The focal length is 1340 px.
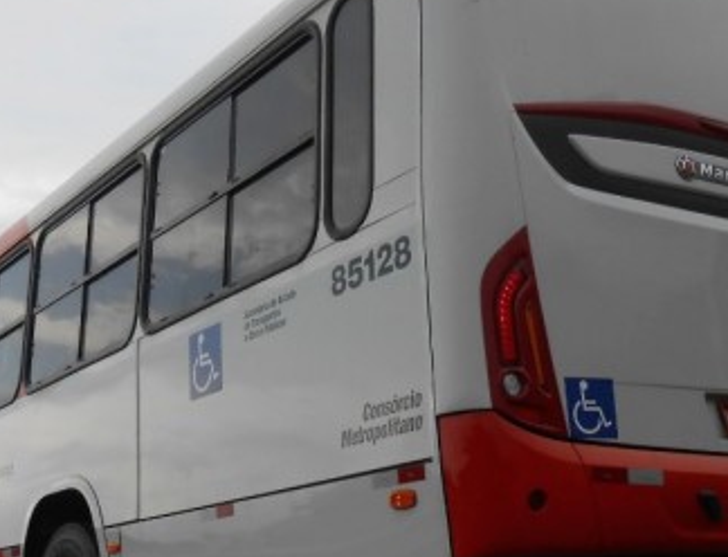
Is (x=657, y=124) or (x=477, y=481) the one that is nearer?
(x=477, y=481)

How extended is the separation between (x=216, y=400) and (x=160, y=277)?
960mm

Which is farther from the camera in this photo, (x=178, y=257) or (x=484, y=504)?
(x=178, y=257)

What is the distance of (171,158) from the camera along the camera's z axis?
6657 mm

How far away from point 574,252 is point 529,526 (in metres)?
1.04

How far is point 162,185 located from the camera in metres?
6.71

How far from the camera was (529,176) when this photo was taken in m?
4.87

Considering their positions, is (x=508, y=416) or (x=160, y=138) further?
(x=160, y=138)

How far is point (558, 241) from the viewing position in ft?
15.9

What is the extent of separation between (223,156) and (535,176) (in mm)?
1825

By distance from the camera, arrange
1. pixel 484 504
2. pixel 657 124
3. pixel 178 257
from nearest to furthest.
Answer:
pixel 484 504, pixel 657 124, pixel 178 257

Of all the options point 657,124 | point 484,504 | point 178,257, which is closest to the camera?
point 484,504

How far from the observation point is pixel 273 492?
5.37 m

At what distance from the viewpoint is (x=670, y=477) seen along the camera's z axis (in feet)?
15.6

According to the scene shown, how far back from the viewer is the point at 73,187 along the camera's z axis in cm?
774

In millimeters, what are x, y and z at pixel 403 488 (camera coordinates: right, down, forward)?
(138, 739, 4709)

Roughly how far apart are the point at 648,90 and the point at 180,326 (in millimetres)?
2374

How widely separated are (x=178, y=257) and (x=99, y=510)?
137 cm

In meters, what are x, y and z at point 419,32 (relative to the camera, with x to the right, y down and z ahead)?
(0.20, -0.92, 5.08)

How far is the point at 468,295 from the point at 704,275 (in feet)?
3.55

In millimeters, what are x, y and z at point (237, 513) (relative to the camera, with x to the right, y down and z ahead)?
(-533, 987, 5588)

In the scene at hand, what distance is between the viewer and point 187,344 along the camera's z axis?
619 cm

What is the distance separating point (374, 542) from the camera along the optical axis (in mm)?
4800
